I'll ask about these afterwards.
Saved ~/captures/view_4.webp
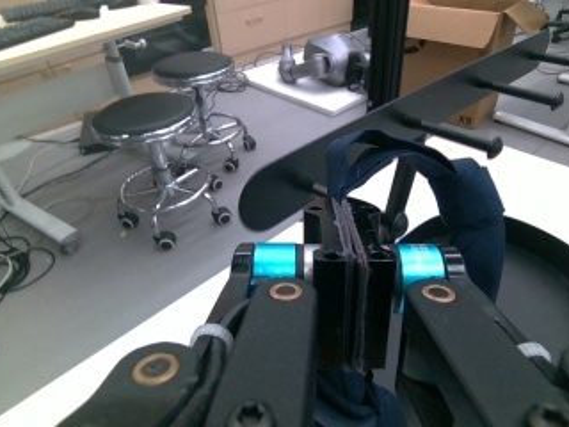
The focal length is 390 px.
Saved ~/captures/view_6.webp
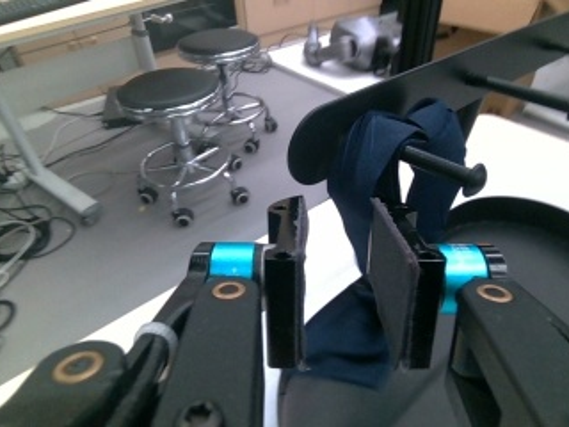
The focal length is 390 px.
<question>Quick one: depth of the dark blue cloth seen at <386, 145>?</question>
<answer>0.09 m</answer>
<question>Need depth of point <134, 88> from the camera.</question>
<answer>1.21 m</answer>
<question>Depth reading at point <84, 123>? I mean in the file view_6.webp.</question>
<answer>1.99 m</answer>
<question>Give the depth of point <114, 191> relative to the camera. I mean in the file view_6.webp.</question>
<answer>1.53 m</answer>
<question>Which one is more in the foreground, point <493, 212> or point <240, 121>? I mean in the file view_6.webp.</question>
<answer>Point <493, 212></answer>
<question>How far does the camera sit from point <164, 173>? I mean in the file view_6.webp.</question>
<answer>1.56 m</answer>
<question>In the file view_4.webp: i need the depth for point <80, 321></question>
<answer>1.14 m</answer>
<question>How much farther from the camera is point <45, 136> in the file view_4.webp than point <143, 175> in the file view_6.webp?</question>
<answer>0.70 m</answer>
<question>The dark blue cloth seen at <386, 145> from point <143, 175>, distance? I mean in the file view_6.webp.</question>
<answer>1.44 m</answer>
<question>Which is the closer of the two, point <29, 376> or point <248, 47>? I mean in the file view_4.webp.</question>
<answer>Point <29, 376></answer>
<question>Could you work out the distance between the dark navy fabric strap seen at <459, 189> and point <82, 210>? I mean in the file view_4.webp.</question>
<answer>1.69 m</answer>
